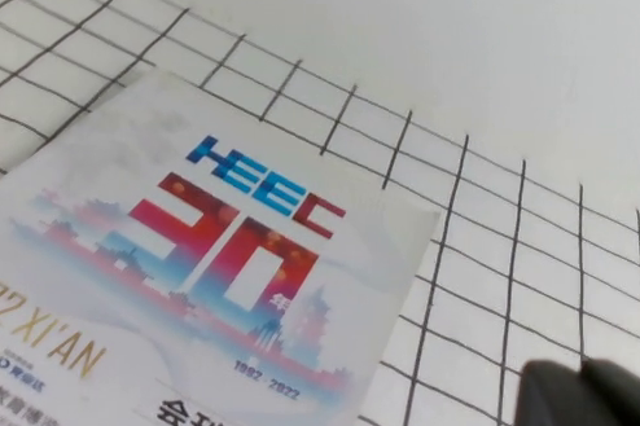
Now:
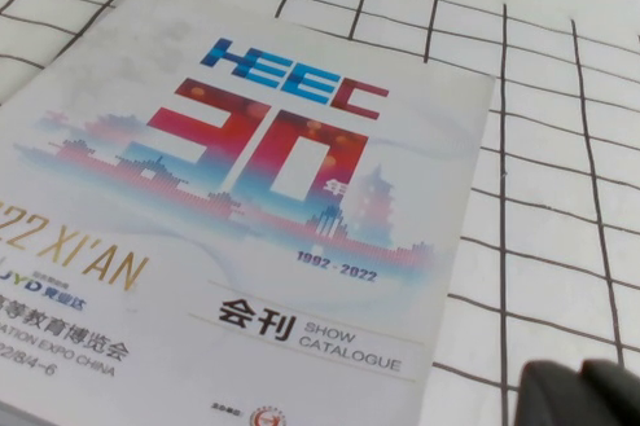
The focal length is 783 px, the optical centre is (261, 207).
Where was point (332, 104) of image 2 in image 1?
[293, 217]
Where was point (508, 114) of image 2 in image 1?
[446, 246]
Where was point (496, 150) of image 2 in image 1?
[429, 281]
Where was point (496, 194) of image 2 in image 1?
[420, 324]
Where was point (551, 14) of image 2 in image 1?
[507, 152]
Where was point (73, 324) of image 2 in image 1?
[31, 405]
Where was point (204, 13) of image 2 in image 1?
[198, 107]
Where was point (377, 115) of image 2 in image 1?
[331, 235]
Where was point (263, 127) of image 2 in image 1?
[229, 232]
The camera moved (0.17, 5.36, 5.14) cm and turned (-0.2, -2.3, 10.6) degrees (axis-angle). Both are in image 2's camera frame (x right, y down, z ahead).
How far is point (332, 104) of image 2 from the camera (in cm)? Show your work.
In image 1: (293, 217)
Lens distortion: small
With the camera's turn undone = (293, 217) rotated by (0.2, 2.3, -10.6) degrees = (325, 205)
Shift in y = 205 - 104 = 101 px
Pixels from centre = 205 - 207 = -2 px
Depth = (focal length · move down - pixels from centre · move ahead) / shift = (783 · 5.36 - (-2) · 5.14) / 101 = (4196.88 - (-10.28)) / 101 = 4207.16 / 101 = 41.7 cm
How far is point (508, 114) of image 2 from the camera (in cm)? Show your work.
In image 1: (446, 246)
Lens distortion: small
With the camera's turn undone = (446, 246) rotated by (0.2, 2.3, -10.6) degrees = (483, 206)
Shift in y = 206 - 114 = 92 px
Pixels from centre = 206 - 207 = -1 px
Depth = (focal length · move down - pixels from centre · move ahead) / shift = (783 · 5.36 - (-1) · 5.14) / 92 = (4196.88 - (-5.14)) / 92 = 4202.02 / 92 = 45.7 cm
